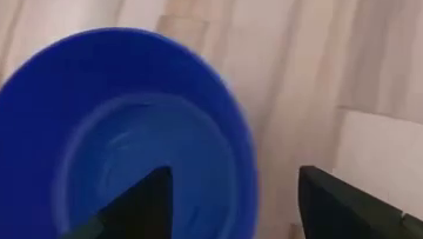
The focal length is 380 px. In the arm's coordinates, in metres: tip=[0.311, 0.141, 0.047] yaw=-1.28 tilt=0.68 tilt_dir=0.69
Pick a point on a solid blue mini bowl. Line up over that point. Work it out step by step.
Solid blue mini bowl: pixel (107, 159)
Spot straight below the gripper: (268, 200)
Offset right in the image ≈ -0.077 m
Offset up in the image ≈ 0.020 m
Image right, in the arm's axes = (cos(yaw), sin(yaw)) = (cos(-1.28), sin(-1.28)) = (0.287, -0.958)
Image up, in the arm's axes = (-sin(yaw), cos(yaw)) = (0.958, 0.287)
Move = offset right × image right + offset up × image up = -0.077 × (0.287, -0.958) + 0.020 × (0.958, 0.287) = (-0.003, 0.080) m
New position = tip + move = (0.311, 0.141) + (-0.003, 0.080) = (0.308, 0.221) m
Length of the move = √((-0.003)² + 0.080²) = 0.080 m
Lined up before the move (within 0.02 m)? 0.080 ≥ 0.02, so no
